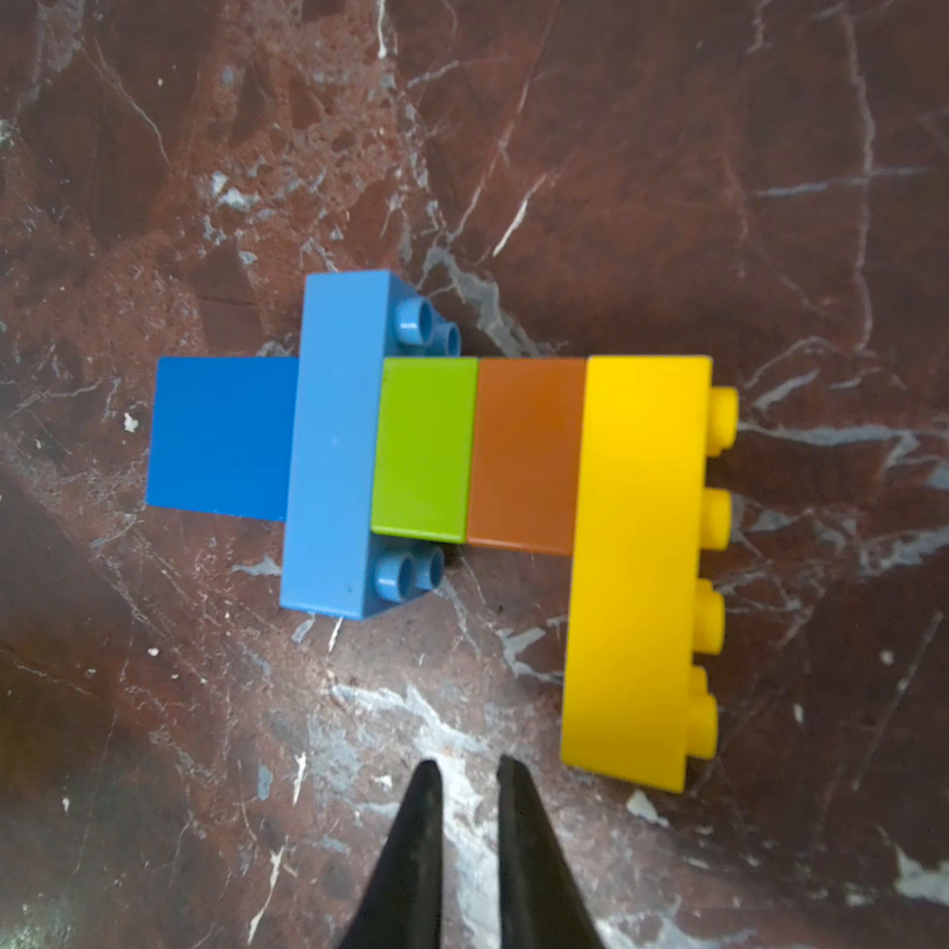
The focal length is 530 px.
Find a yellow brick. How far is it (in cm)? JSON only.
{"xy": [639, 706], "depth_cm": 8.4}
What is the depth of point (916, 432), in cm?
10.0
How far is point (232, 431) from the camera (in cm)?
11.3
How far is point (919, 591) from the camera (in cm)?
9.9
